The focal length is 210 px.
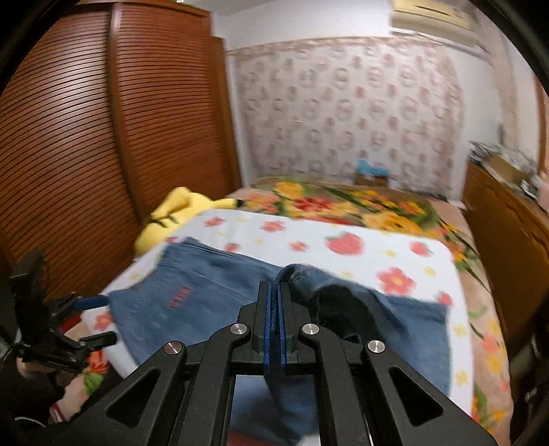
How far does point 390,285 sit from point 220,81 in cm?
147.7

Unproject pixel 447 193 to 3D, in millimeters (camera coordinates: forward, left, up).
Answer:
(1551, -1788, 458)

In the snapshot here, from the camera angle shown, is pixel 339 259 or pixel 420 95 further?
pixel 420 95

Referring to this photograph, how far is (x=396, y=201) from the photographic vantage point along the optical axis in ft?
3.623

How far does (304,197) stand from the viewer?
1.214 meters

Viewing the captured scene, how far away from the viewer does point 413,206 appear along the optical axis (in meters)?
1.036

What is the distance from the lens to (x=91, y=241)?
649mm

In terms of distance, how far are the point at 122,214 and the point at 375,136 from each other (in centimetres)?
207.8

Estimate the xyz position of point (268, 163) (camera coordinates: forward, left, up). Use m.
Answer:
(2.326, -0.006, 0.869)

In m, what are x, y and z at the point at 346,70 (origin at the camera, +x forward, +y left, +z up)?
(1.441, -0.736, 1.582)

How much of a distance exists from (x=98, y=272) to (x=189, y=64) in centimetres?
117.5

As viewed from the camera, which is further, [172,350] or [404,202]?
[404,202]

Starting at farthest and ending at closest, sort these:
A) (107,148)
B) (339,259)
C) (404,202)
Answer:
(404,202) > (107,148) > (339,259)

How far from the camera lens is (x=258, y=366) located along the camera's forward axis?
6.7 centimetres

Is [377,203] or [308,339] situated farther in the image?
[377,203]

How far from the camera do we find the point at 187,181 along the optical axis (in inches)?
43.05

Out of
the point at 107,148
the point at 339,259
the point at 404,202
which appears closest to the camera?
the point at 339,259

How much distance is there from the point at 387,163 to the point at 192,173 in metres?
1.749

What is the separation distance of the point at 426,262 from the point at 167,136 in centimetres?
112.8

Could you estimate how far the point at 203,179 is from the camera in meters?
1.202

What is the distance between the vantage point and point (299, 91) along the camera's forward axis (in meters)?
1.742

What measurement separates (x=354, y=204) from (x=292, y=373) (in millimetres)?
1169

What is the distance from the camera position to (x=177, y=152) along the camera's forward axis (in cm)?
98.3
